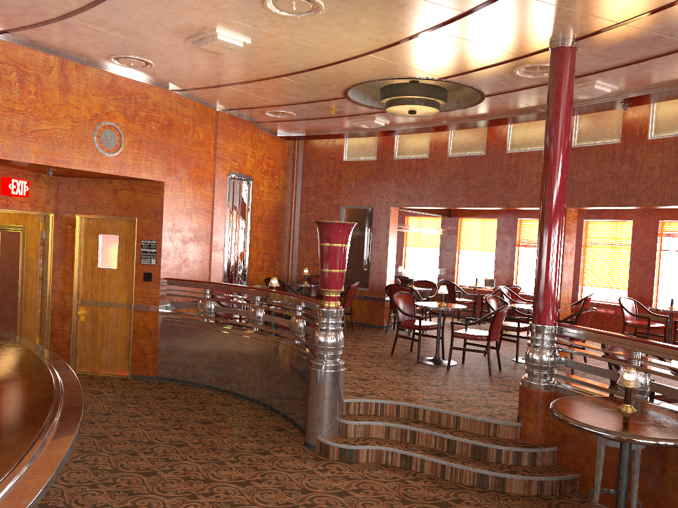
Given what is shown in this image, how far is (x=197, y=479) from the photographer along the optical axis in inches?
174

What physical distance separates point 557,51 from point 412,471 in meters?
3.66

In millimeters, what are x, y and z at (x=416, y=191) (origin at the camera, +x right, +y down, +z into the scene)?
(1248, -1144, 9498)

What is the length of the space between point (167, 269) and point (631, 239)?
748cm

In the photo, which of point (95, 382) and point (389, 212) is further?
point (389, 212)

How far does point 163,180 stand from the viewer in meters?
7.14

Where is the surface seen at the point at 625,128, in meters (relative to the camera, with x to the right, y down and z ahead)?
(3.48, -1.63, 7.14)

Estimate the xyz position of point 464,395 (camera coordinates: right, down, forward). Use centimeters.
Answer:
(123, 132, 577)

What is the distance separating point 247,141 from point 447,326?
15.8ft

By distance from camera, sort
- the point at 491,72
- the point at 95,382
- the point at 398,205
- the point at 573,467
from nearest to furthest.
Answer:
the point at 573,467, the point at 491,72, the point at 95,382, the point at 398,205

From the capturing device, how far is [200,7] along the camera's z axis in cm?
456

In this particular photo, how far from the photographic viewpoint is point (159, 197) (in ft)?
23.5

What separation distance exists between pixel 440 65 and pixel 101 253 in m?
4.68

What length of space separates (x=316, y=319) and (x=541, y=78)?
10.9 feet

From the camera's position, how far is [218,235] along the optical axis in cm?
831

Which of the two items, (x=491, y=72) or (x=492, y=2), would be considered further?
(x=491, y=72)

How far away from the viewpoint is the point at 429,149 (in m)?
9.36

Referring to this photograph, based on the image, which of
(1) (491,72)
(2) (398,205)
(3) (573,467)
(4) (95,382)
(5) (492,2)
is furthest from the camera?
(2) (398,205)

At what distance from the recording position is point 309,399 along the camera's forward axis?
5.21 metres

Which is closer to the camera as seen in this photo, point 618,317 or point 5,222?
point 5,222

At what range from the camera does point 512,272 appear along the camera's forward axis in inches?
445

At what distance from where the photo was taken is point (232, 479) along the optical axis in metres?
4.46

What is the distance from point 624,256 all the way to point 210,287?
23.0ft
